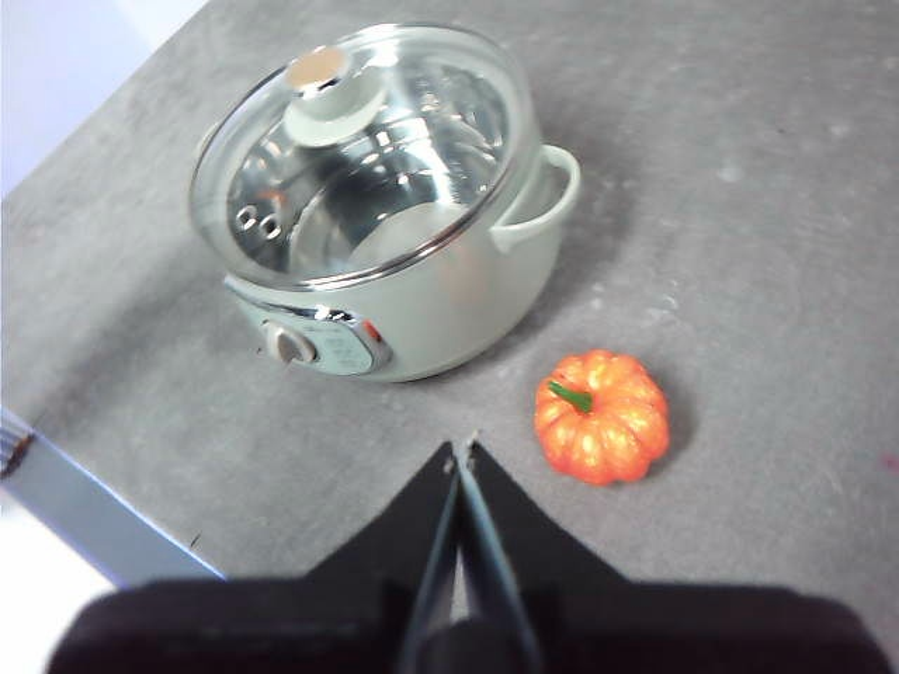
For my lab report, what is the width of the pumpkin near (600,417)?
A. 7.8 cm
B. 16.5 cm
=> A
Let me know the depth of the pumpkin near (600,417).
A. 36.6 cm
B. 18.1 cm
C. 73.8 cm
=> A
